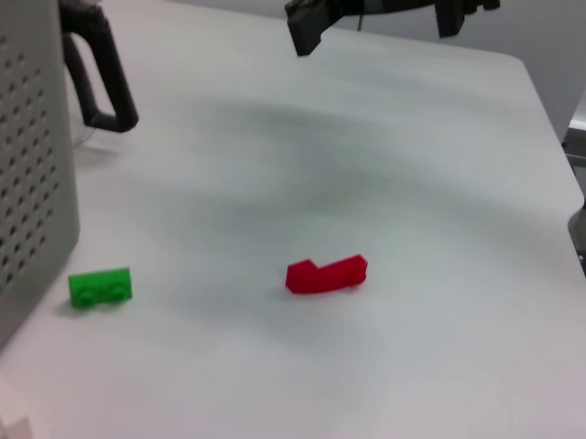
Distance from the surface at (419, 232) to the surface at (472, 176)?
about 107 mm
What's the distance between the surface at (386, 187) and the surface at (224, 323)?
about 194 mm
Judging by depth only, is the surface at (224, 323) nearer to the viewer than the surface at (419, 232)? (Y/N)
Y
The surface at (473, 114): how much farther than the surface at (386, 187)?
about 139 mm
Depth to the surface at (533, 244), please.
about 392 mm
Work out how far the surface at (346, 380) is from the camera's viewpoint.
about 279 mm
